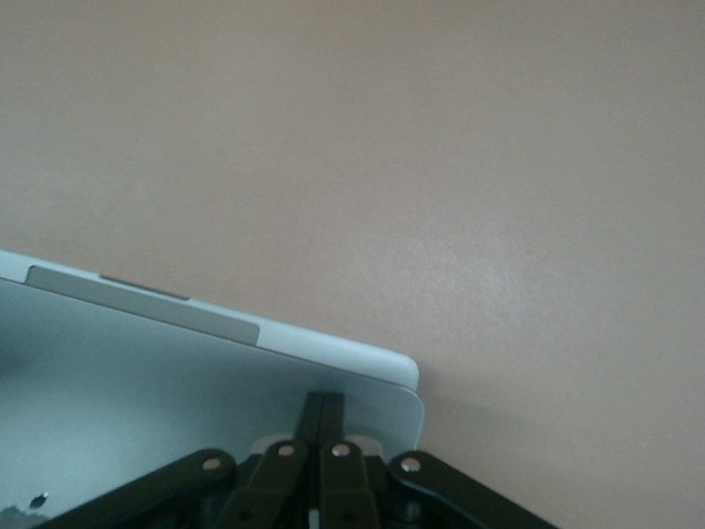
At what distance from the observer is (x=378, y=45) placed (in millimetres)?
245

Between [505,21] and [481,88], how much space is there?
0.145ft

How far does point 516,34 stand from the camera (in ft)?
0.790

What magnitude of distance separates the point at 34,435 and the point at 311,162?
0.188m

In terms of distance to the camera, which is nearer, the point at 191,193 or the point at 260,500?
the point at 260,500

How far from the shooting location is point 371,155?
0.236 m

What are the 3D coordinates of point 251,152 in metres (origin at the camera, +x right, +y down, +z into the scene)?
(-0.059, -0.064, 0.241)

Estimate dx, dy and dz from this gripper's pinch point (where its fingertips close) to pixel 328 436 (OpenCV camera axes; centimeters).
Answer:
(0.3, -0.8, -3.6)

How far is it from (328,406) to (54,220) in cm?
20.3

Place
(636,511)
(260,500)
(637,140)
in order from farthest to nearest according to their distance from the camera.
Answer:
(637,140) > (636,511) > (260,500)

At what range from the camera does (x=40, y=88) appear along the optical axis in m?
0.256

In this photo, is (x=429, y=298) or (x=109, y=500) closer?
(x=109, y=500)

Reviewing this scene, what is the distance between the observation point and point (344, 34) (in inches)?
9.75

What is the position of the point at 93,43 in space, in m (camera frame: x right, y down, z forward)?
(-0.160, -0.136, 0.258)

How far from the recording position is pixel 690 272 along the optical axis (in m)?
0.215

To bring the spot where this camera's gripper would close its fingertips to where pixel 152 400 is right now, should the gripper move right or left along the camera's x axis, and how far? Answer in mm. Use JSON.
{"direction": "left", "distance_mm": 81}

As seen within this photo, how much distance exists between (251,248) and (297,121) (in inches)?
3.02

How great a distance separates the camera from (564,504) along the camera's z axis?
20.4 cm

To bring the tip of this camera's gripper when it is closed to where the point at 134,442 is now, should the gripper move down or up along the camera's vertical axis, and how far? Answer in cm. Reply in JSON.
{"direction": "down", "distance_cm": 2.1}

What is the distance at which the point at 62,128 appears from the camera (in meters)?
0.251

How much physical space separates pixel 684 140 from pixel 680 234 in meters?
0.052

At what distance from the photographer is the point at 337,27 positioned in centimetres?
24.9

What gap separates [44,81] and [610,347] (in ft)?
1.165

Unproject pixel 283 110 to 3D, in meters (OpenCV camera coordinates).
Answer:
(-0.041, -0.089, 0.243)

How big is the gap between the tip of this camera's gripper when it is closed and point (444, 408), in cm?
7.6

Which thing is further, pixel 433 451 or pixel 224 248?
pixel 224 248

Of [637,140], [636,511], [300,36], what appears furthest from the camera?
[300,36]
